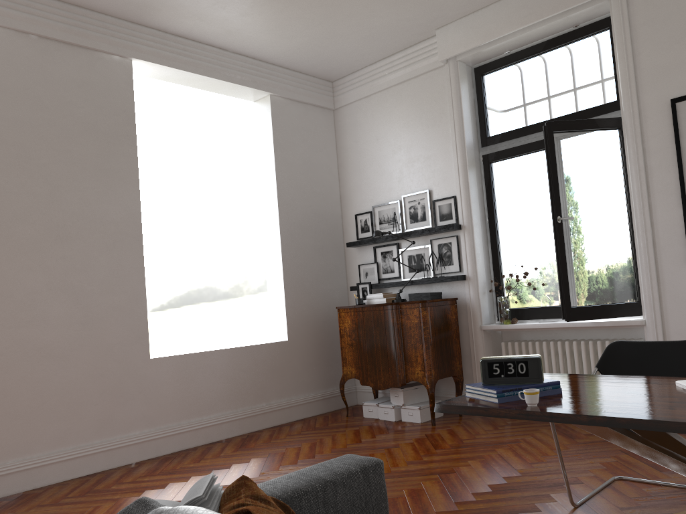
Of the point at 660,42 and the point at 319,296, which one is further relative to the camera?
the point at 319,296

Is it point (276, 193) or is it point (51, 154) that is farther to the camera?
point (276, 193)

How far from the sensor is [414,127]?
6557 millimetres

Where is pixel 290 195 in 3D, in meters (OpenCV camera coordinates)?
(-0.60, -0.86, 6.78)

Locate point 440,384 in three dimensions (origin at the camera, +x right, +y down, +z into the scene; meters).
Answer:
(1.04, 1.23, 6.36)

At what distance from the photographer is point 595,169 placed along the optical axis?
5207mm

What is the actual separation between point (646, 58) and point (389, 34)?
2.50 metres

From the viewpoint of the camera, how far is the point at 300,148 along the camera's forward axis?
6964 mm

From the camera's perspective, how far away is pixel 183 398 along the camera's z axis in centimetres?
558

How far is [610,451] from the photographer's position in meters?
4.36

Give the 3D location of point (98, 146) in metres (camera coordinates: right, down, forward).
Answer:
(-2.15, -1.09, 5.22)

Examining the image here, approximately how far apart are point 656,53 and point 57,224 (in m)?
5.11

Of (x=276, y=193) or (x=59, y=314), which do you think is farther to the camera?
(x=276, y=193)

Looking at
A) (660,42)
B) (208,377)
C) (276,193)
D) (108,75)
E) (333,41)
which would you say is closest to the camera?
(660,42)

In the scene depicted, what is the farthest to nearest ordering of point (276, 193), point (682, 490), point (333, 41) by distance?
point (276, 193)
point (333, 41)
point (682, 490)

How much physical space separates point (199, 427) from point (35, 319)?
5.92ft

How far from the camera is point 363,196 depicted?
7102 mm

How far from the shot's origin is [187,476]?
15.0ft

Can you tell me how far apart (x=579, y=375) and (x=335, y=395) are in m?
4.10

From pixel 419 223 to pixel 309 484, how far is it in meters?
4.76

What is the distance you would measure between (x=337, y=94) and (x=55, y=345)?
4.38m

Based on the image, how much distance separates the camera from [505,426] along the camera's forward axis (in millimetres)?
5419

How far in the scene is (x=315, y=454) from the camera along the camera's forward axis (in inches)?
195
